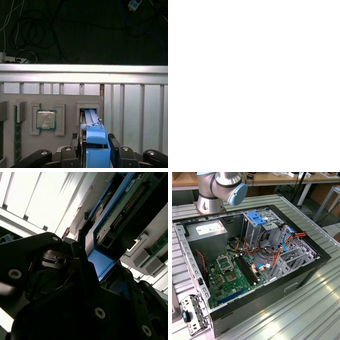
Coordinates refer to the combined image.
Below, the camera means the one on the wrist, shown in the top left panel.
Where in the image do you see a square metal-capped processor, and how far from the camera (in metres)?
(46,120), 0.253 metres

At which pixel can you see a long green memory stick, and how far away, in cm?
(17,133), 25.0 cm

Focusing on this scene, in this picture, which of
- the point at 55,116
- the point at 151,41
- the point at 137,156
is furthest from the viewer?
the point at 151,41

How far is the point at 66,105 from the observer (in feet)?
0.86

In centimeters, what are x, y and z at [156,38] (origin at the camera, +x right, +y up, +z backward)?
(57.6, 36.1, -109.0)

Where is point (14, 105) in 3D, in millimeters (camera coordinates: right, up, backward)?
(-122, -39, -244)

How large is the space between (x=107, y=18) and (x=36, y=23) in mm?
565

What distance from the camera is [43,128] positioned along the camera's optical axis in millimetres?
254

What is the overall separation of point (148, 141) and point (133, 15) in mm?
1080

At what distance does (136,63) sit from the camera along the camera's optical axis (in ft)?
3.59

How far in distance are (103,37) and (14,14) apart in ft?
2.44

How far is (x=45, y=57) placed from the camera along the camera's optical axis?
1.11 meters

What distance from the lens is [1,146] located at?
10.21 inches

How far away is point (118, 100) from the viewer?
272 mm

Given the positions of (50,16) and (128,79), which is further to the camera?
(50,16)

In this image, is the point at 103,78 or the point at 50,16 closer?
the point at 103,78

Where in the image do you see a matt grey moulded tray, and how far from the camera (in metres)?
(68, 102), 0.264 metres

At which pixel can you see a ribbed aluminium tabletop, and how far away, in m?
[142, 115], 0.271 m

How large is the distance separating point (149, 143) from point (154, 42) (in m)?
1.03

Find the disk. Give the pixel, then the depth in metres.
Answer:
(91,120), 0.168 metres

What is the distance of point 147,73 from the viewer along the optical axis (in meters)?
0.27

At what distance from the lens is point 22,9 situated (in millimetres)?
1115
